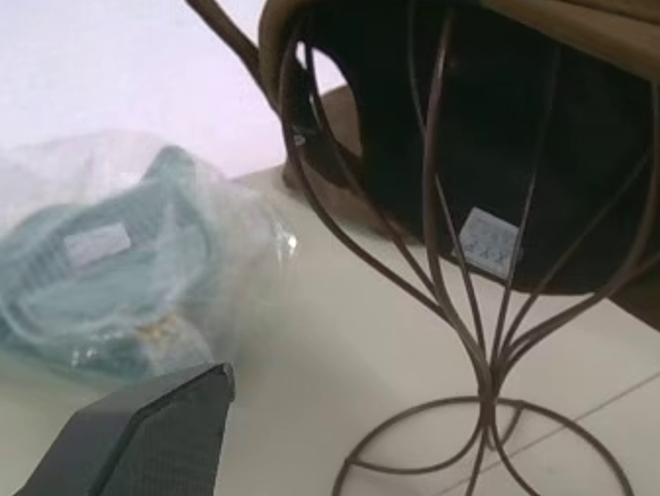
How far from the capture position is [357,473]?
0.40m

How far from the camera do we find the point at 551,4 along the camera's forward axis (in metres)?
0.17

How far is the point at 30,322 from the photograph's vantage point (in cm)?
46.4

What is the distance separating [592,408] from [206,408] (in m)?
0.38

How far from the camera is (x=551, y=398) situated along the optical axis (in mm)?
431

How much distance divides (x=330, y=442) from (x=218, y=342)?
0.10m

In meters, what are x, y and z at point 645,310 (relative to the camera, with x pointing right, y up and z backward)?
(0.095, -0.019, -0.223)

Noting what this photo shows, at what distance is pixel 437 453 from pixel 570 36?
0.29 metres

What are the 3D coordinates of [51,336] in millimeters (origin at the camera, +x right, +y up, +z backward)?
(-156, -51, -456)

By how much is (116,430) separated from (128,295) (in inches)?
15.94

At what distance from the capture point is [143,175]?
0.58m

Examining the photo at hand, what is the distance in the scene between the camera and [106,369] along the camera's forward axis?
445 millimetres

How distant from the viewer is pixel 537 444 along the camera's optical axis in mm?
403

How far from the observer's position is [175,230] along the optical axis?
0.51 metres

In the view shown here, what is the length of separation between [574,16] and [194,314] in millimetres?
336

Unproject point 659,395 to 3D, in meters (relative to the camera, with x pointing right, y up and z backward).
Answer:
(0.191, -0.085, -0.425)

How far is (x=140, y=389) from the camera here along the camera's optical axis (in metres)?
0.09
